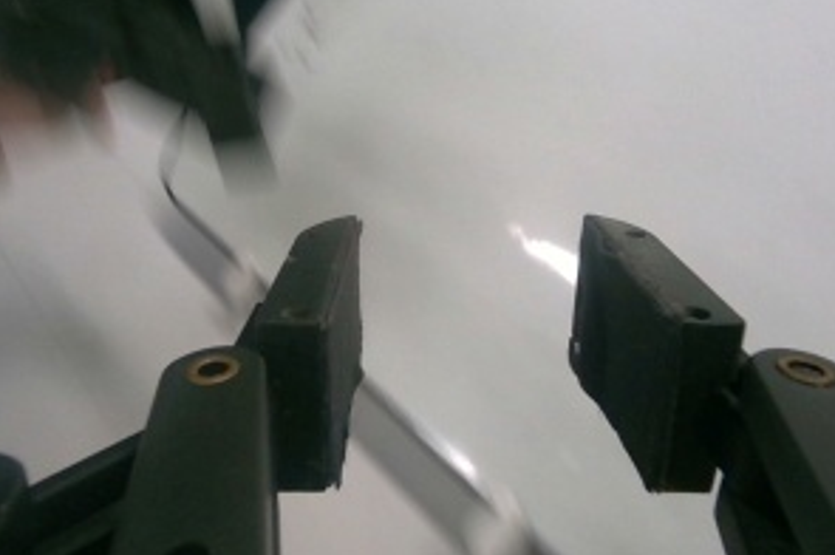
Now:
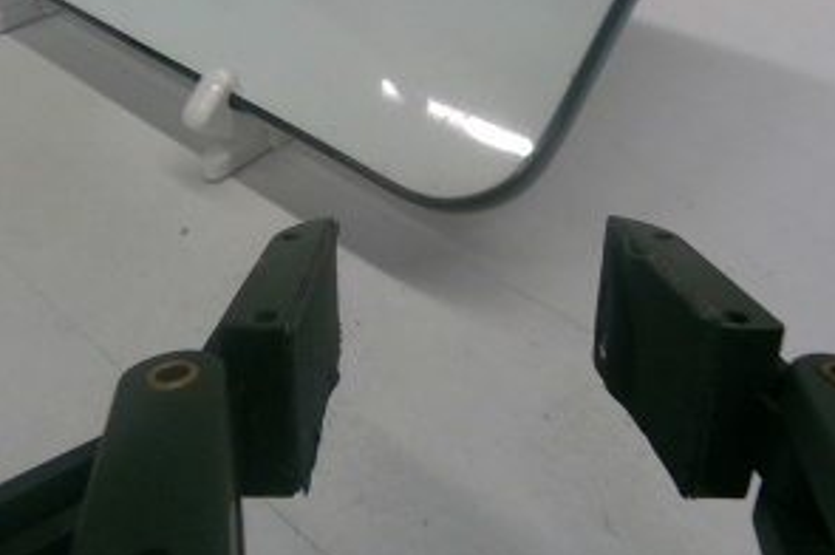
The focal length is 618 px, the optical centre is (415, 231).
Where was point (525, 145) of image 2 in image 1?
out of view
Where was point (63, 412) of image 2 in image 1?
out of view
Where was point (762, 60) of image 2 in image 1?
out of view
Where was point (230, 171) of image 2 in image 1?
out of view
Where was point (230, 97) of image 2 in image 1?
[532, 550]
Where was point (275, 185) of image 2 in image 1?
out of view
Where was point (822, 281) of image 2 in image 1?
out of view
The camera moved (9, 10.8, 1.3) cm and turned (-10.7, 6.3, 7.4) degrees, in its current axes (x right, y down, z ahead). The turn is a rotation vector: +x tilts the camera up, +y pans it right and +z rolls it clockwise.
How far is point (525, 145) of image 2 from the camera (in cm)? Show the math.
Same point in image 1: out of view, so can't triangulate
Estimated depth ≈ 16.9 cm
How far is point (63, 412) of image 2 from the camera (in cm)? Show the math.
Same point in image 1: out of view, so can't triangulate
Estimated depth ≈ 16.7 cm
